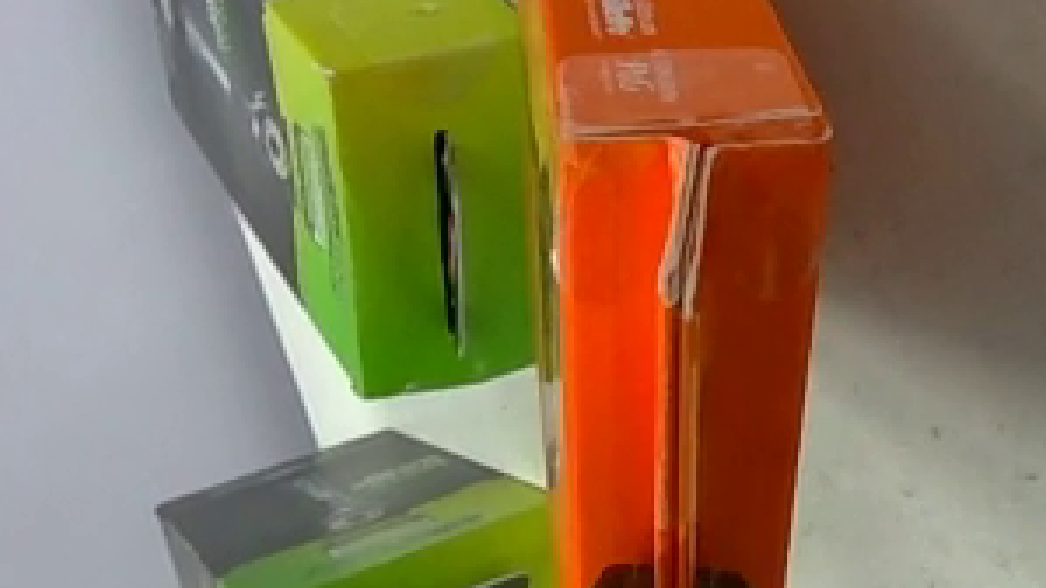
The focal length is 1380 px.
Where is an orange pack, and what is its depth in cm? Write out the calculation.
Pixel: (673, 110)
Opposite edges: (545, 185), (828, 167)
Size in pixels = √((828 − 545)² + (185 − 167)²) = 284 px
Real size ≈ 2.6 cm
Distance = focal length × real size ÷ size in pixels = 1380 × 2.6 ÷ 284 = 12.6 cm
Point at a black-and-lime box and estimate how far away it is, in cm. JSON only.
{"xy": [341, 61], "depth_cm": 31.0}
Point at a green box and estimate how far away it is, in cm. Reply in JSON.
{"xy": [372, 582], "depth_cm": 38.8}
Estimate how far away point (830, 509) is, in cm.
28.0
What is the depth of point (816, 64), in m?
0.24
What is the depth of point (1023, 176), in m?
0.20
